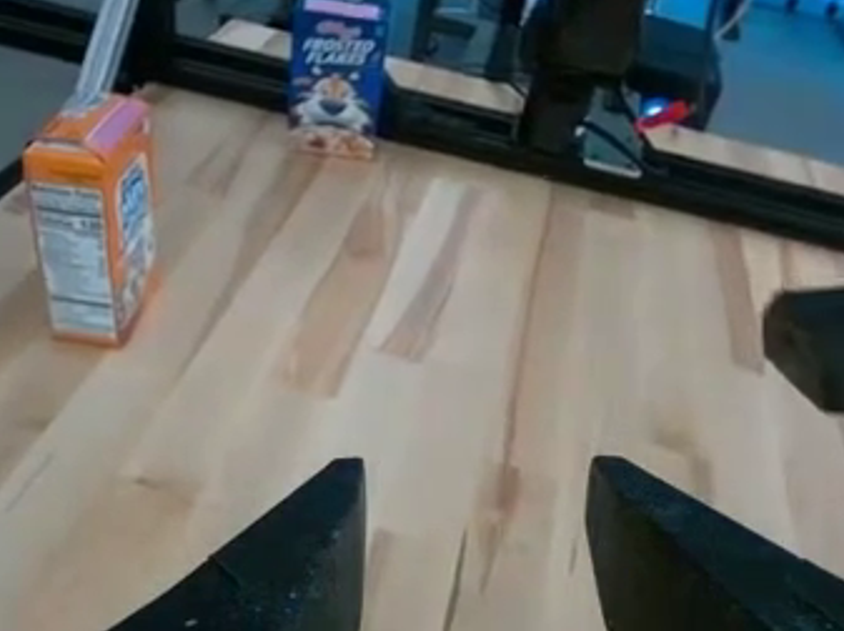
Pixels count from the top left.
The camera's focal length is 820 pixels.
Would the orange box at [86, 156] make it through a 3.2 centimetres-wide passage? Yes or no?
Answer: no
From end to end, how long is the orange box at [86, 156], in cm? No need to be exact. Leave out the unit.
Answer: 13
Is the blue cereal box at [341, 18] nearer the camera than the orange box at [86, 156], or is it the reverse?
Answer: orange box
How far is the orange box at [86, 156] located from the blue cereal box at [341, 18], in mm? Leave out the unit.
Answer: 285
